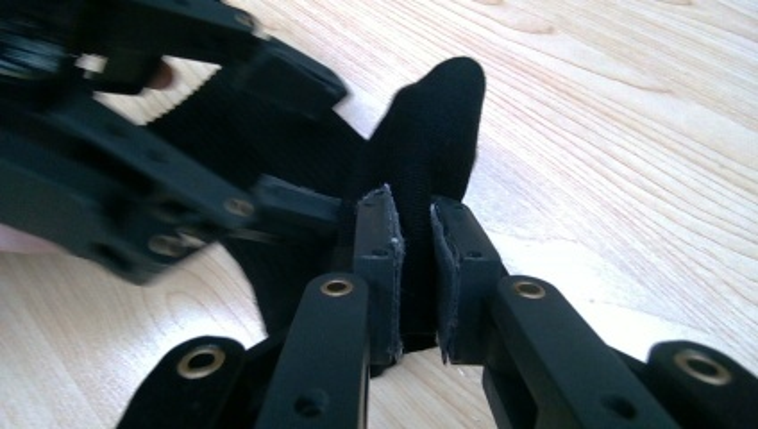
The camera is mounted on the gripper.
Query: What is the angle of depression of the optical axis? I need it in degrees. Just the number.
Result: 67
